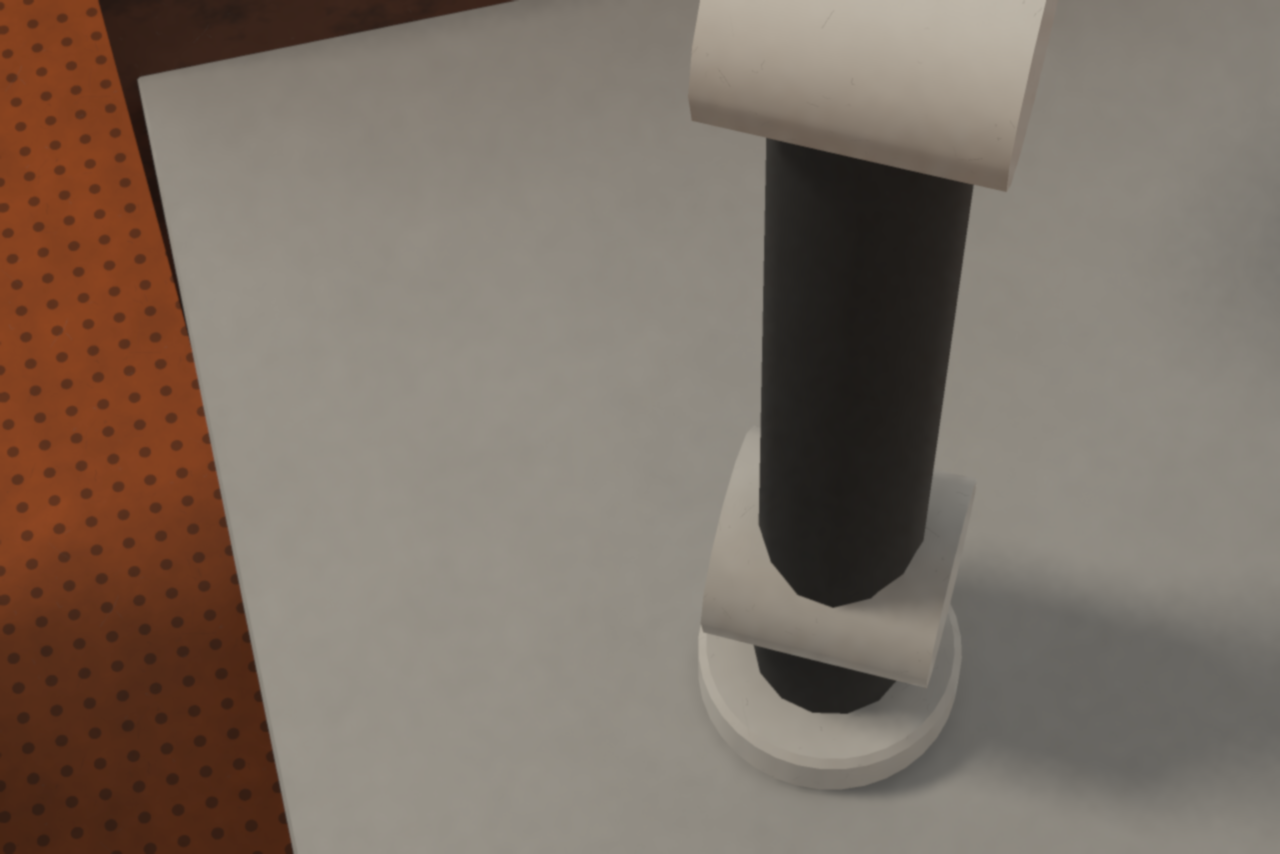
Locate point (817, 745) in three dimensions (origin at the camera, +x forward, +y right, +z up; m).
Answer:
(1.594, 0.089, -0.159)

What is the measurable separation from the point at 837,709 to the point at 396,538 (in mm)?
259

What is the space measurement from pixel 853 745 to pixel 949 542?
0.161 meters

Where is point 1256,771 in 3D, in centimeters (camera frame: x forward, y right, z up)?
(162.2, 31.4, -17.5)

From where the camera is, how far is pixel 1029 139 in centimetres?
180.5

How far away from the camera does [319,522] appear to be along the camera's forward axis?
1.695 m

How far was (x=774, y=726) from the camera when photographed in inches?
62.95

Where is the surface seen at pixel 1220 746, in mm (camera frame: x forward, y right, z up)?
(1629, 297, -163)

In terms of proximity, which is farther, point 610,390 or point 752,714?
point 610,390

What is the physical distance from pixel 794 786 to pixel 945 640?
10.7 cm

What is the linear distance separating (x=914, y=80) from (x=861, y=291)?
6.41 inches

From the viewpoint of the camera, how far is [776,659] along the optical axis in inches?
62.01

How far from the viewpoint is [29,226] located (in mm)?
2572

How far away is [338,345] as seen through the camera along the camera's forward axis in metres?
1.746

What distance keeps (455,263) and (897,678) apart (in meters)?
0.397

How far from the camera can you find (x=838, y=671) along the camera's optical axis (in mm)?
1556

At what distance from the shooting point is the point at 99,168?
2598mm

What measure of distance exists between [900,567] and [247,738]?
997 mm

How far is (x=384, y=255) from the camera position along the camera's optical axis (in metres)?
1.773
